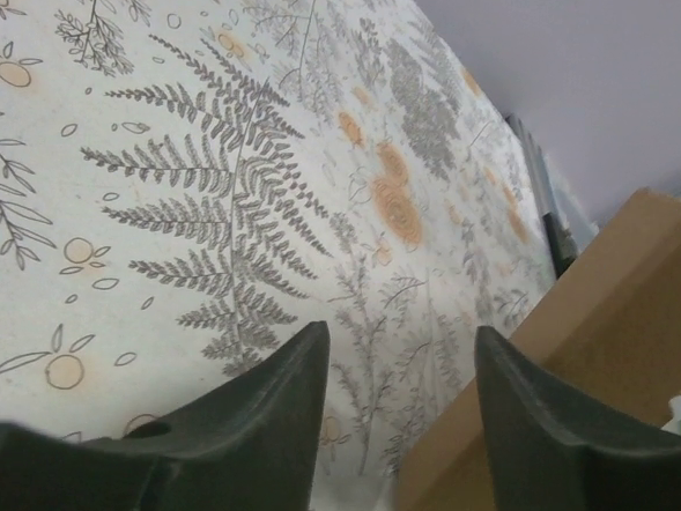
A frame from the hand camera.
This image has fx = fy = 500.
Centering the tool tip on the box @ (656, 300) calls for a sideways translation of 7.0 cm right.
